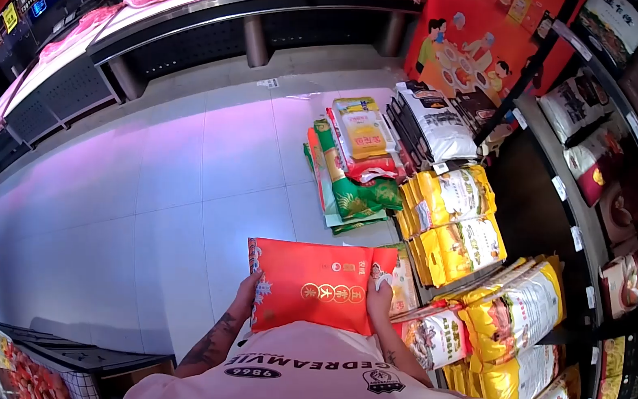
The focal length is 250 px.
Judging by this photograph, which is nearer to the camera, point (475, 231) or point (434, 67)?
point (475, 231)

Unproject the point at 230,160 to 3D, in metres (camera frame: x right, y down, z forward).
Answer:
(-0.621, -0.269, 1.658)

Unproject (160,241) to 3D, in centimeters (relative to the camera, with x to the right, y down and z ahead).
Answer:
(-106.9, 29.2, 142.0)

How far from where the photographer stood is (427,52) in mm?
1714

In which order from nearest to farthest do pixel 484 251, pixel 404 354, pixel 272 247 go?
pixel 404 354, pixel 272 247, pixel 484 251

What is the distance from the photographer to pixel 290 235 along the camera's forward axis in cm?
151.4

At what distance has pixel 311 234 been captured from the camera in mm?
1519

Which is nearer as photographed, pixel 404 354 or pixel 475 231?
pixel 404 354

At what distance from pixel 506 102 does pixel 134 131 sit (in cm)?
250.4

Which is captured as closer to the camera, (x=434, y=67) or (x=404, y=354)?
(x=404, y=354)

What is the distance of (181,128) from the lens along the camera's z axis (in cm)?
171.3

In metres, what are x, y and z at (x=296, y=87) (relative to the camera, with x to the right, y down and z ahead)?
(-0.195, -0.960, 1.990)

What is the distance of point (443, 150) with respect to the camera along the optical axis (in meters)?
1.01

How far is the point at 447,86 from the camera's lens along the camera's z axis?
1655 millimetres

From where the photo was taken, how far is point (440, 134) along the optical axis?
101.5 centimetres

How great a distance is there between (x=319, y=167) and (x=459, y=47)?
136.9cm

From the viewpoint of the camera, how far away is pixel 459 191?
43.58 inches

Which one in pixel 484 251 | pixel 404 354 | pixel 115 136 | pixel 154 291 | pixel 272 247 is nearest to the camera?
pixel 404 354

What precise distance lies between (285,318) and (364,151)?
864 mm

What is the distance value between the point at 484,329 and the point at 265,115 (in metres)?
1.95

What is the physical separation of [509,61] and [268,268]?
65.58 inches

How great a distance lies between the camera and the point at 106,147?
58.11 inches

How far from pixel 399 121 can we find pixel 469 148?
0.42 metres
